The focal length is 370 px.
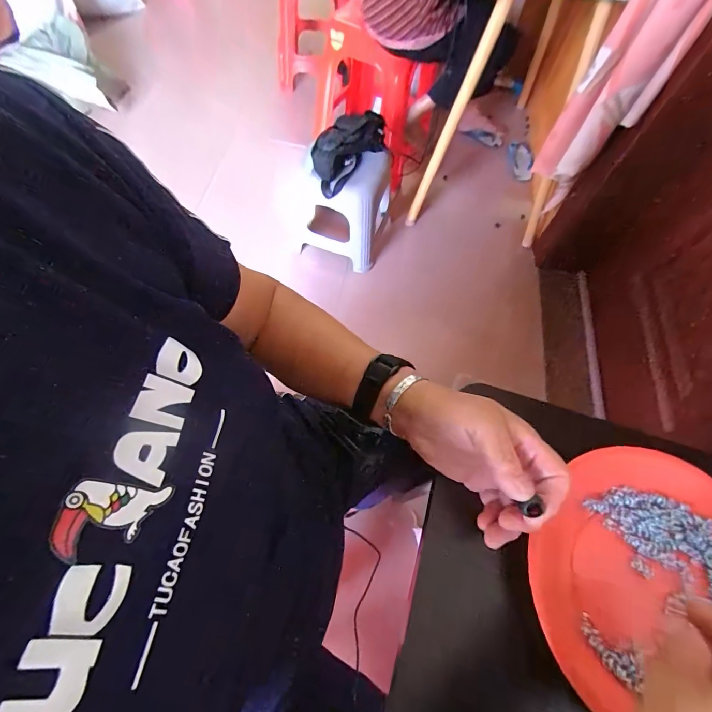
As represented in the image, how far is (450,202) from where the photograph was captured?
1.592 meters

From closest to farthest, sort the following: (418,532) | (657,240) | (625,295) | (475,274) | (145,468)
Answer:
(145,468) < (418,532) < (657,240) < (625,295) < (475,274)

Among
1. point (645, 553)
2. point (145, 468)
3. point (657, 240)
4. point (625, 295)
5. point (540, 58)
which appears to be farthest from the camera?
point (540, 58)

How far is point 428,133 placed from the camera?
137.7 cm

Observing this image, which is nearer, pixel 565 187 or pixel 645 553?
pixel 645 553

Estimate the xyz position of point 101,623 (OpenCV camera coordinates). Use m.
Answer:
(-0.105, 0.111, 0.154)

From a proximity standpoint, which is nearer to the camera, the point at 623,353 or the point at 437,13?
the point at 437,13

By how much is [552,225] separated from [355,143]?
0.755 metres

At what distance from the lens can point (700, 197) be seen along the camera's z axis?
3.242 feet

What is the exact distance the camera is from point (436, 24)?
107.1 cm

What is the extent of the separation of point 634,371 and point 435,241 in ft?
2.855

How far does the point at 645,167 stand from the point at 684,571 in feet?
3.742

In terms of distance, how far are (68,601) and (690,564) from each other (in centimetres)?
41.0

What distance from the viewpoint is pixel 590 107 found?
96.0cm

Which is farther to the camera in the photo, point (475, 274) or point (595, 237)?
point (475, 274)

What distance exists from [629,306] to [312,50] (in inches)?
77.49

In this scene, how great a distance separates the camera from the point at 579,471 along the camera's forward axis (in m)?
0.310

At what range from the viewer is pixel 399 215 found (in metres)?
1.569

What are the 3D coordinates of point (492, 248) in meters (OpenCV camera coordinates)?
(0.555, -0.435, 1.505)

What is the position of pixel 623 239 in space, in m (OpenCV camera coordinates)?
(0.849, -0.368, 1.176)

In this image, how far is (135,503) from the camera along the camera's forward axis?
0.176 m

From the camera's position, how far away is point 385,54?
1.182 meters

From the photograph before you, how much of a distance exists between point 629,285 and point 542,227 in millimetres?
355
